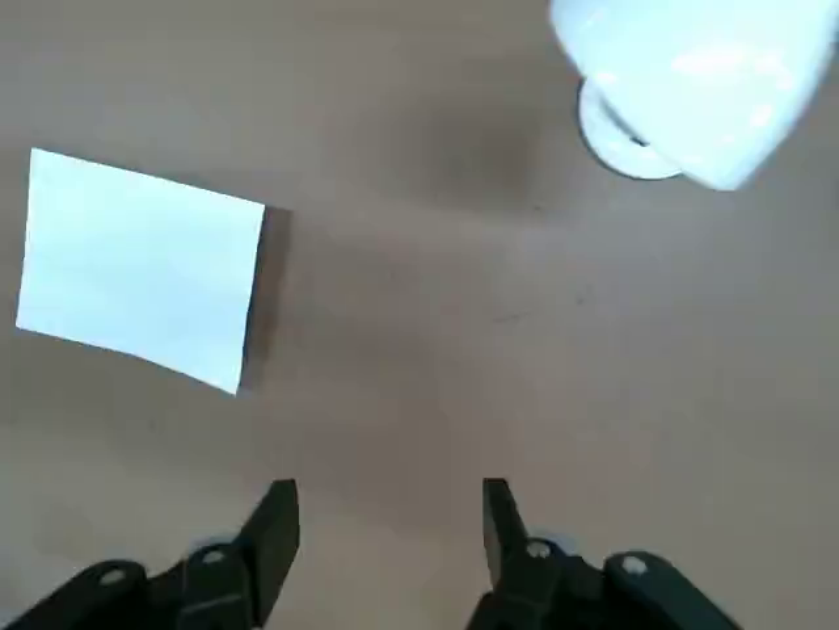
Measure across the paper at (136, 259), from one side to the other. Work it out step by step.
True span ≈ 20.6 cm
Opposite edges: (114, 350), (157, 179)
Span in pixels = sqrt((157 - 114)^2 + (350 - 179)^2) = 176 px
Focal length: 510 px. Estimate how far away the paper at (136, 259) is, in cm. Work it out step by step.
Distance = focal length * true span / span in pixels = 510 * 20.6 / 176 = 59.7 cm
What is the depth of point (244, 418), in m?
0.59
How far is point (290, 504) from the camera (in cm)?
14.1
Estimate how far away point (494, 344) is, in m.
0.53
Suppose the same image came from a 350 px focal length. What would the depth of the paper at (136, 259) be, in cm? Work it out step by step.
Distance = focal length * true span / span in pixels = 350 * 20.6 / 176 = 41.0 cm
